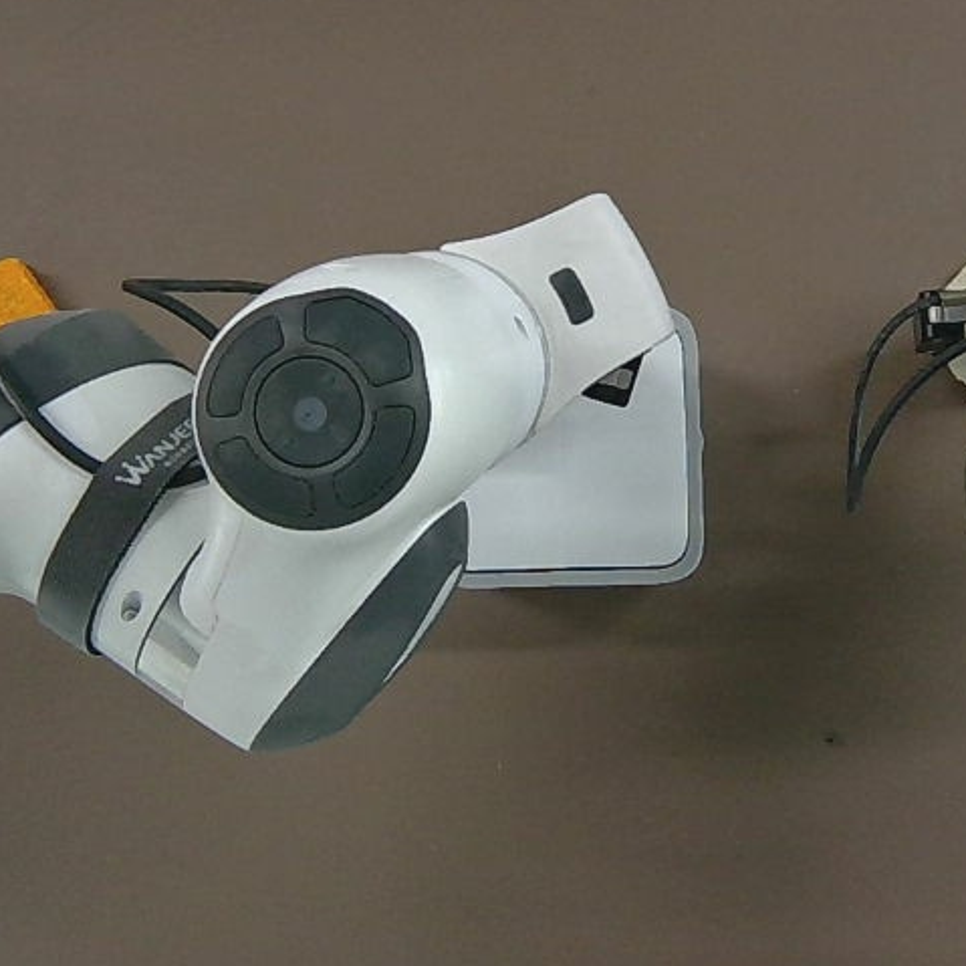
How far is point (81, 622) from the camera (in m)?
0.457
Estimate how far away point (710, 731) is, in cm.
84.0
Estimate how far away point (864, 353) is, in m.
0.854
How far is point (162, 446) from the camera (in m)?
0.448
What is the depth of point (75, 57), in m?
0.882
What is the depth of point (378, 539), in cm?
41.8
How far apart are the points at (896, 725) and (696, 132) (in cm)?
38.7
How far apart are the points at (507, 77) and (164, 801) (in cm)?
49.4
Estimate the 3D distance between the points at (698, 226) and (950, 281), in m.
0.161
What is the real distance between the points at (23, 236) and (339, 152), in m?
0.205
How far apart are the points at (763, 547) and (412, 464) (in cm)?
48.7
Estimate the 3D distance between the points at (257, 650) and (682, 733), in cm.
45.1
